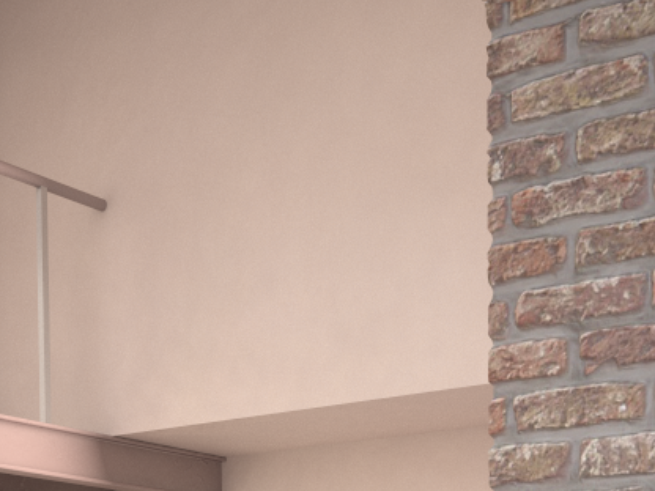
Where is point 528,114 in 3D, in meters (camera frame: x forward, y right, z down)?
(2.36, 0.31, -0.19)

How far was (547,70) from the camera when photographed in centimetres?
237

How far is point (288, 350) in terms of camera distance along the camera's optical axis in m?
5.65

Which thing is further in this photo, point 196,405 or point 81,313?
point 81,313

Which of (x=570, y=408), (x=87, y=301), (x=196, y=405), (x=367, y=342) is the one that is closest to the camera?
(x=570, y=408)

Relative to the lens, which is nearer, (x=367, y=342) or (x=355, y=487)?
(x=367, y=342)

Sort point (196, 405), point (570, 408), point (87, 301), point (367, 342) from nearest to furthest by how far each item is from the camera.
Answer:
point (570, 408) < point (367, 342) < point (196, 405) < point (87, 301)

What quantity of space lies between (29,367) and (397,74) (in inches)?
83.5

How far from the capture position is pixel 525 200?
2.33 metres

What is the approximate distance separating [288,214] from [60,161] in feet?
4.32

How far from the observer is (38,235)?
6.13 metres

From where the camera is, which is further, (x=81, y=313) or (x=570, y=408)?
(x=81, y=313)

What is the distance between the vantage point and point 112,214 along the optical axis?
6400mm

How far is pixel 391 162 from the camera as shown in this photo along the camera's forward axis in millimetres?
5547

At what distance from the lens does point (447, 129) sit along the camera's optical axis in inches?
213

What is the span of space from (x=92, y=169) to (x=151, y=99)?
0.41 metres

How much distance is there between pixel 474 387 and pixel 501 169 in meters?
2.84

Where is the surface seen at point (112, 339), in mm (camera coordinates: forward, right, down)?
(6257, -891, 386)

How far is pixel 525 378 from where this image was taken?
2253 mm

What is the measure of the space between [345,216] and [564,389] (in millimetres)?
3452

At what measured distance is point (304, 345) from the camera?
5.61 metres

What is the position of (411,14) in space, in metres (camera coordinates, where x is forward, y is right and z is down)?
(5.63, 0.31, -0.77)

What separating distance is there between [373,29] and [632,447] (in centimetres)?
377
